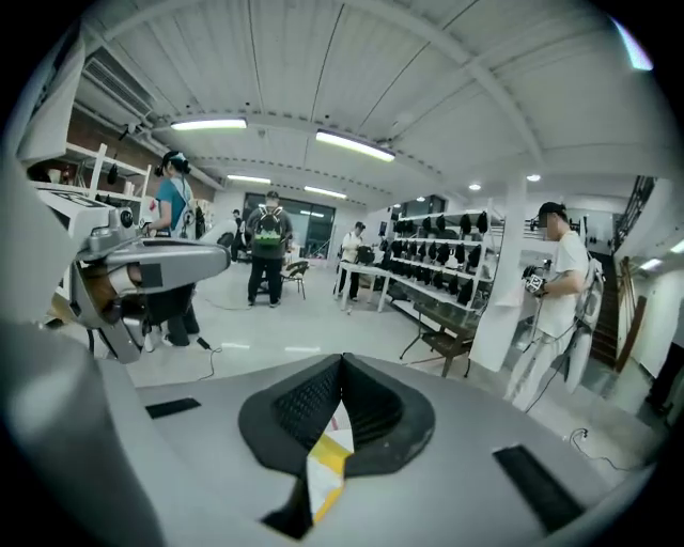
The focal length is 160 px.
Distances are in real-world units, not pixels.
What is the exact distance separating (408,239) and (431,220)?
55.8 cm

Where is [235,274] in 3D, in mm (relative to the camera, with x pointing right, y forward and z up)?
(-2623, 3527, -41)

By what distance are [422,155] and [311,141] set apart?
1.951m

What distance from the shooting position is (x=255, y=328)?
1.677 metres

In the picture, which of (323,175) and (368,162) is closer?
(368,162)

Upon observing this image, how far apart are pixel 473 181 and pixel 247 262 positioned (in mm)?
6286

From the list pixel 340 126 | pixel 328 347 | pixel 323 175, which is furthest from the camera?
pixel 323 175

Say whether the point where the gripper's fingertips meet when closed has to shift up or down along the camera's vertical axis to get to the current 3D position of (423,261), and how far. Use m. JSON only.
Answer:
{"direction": "up", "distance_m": 0.242}

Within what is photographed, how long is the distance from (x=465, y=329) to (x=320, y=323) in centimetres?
168.0

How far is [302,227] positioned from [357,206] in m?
1.990

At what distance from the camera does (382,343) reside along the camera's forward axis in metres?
1.846

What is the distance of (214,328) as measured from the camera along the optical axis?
1.439m

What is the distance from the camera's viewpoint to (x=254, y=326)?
1.706 m

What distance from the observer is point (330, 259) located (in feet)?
17.920

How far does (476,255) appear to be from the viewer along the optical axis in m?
1.614

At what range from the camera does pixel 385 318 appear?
2.580 meters

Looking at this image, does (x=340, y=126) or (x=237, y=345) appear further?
(x=340, y=126)

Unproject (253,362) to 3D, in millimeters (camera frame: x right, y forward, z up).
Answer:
(-768, 1182, -780)

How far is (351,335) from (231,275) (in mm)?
3172

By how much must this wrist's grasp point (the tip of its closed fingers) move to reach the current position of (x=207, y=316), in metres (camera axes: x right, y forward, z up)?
(-1.648, 1.496, -0.492)

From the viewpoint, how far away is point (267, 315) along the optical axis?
6.651 feet

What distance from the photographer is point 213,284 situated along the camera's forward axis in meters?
2.568

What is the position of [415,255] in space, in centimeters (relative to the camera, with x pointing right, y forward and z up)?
(129.3, 274.0, 29.6)

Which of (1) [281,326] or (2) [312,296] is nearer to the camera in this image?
(1) [281,326]

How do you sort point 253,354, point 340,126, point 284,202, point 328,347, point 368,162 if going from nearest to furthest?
point 253,354 → point 328,347 → point 340,126 → point 368,162 → point 284,202

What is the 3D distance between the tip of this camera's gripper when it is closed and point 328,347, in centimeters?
170.0

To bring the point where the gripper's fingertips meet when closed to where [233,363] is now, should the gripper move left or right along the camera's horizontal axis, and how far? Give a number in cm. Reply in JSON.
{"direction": "left", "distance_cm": 90.9}
